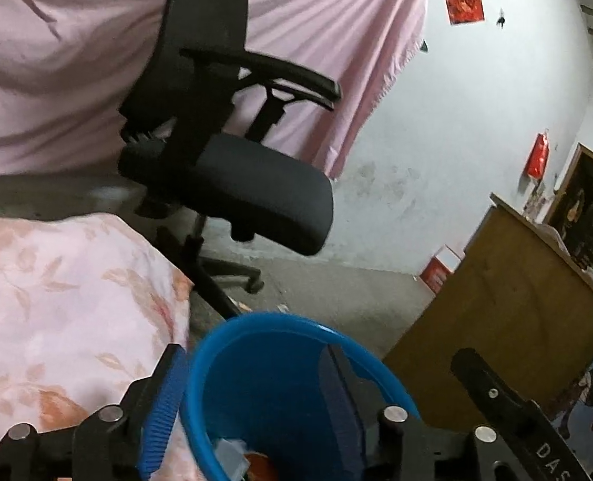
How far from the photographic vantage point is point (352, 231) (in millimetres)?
1598

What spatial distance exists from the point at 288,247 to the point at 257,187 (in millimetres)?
115

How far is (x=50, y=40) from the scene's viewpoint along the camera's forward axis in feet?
1.76

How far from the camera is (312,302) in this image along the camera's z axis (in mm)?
1309

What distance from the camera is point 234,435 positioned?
42.5 cm

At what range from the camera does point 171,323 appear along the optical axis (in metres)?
0.27

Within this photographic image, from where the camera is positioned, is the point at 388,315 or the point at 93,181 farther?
the point at 388,315

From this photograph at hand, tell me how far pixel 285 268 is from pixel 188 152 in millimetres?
1018

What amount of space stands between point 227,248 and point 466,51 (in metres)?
1.53

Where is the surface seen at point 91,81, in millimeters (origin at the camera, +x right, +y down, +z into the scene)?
(-529, -452, 668)

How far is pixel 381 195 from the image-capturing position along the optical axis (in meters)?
1.54

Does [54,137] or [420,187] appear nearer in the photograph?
[54,137]

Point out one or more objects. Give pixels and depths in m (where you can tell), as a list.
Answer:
- black office chair [238,178]: 0.541 m
- grey scrap [231,456]: 0.388 m
- wooden cabinet [512,314]: 0.561 m
- blue bin [217,404]
- orange-red wrapper [262,480]: 0.385 m

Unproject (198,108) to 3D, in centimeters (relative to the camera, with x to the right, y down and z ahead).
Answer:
(-13.0, -18.6, 40.8)

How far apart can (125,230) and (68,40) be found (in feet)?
2.42

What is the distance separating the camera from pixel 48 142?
2.249 ft

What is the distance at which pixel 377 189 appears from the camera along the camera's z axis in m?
1.50

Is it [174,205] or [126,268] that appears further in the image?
[174,205]
